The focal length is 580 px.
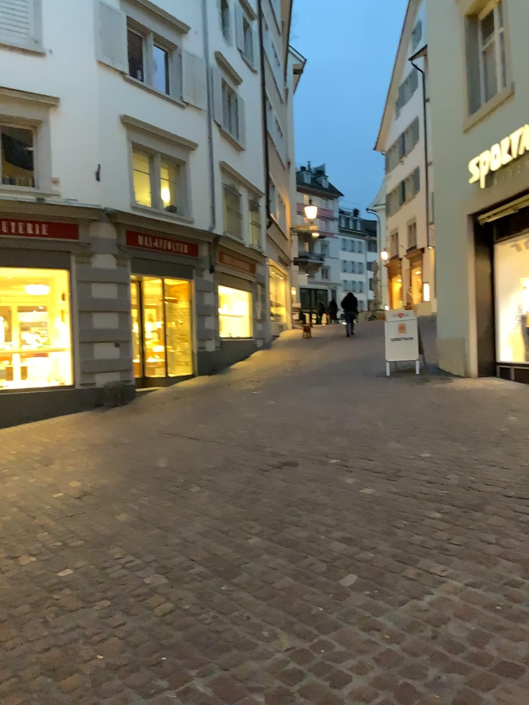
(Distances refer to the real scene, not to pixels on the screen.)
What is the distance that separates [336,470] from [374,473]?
324 millimetres

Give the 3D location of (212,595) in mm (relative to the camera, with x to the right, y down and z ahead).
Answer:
(-242, 1185, 2770)

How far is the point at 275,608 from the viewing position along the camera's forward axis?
8.39 ft

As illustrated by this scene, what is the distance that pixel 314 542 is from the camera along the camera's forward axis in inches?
126

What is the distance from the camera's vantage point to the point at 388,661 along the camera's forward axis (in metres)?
2.08

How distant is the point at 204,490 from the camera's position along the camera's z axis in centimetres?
449

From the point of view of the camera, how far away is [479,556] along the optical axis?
9.12ft

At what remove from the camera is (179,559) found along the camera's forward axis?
3240 millimetres

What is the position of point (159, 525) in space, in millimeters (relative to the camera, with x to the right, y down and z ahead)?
(-678, 1186, 3828)

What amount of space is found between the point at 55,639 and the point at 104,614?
9.4 inches

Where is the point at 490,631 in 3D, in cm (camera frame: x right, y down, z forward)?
(85, 107, 218)

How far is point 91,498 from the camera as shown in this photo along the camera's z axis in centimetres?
471

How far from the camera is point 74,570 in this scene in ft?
10.8

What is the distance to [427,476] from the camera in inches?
160

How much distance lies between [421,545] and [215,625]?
1.14m
